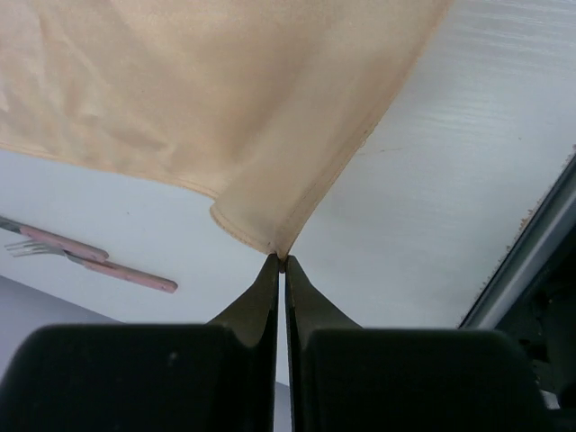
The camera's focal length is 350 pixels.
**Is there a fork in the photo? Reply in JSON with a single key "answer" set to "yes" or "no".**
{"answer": "yes"}

**0.53 m: is point x=438, y=287 farther than that from the camera? True or false?**
false

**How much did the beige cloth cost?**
Can't tell from the photo.

**The napkin located at x=225, y=90 — depth?**
0.204 m

**Let me know whether point x=183, y=228 is farther from the camera than 0.4 m. True or false?**
false

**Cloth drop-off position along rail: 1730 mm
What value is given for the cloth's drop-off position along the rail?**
The cloth's drop-off position is given as 1730 mm.

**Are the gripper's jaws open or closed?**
Closed, or nearly so.

